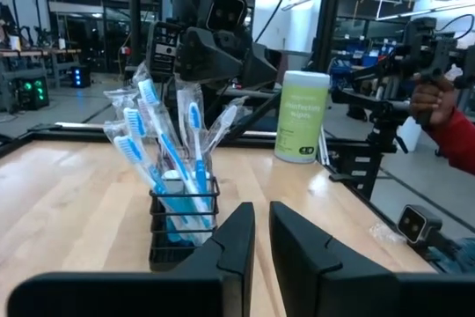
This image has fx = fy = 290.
Horizontally, the toothbrush at 145,84 is offset from the gripper to the left.
From the hand camera's perspective, the toothbrush at 145,84 is offset from the gripper centerline by 2.9 cm up.
In the gripper's forward direction, the gap from the tips to the toothbrush at 145,84 measures 20.7 cm.
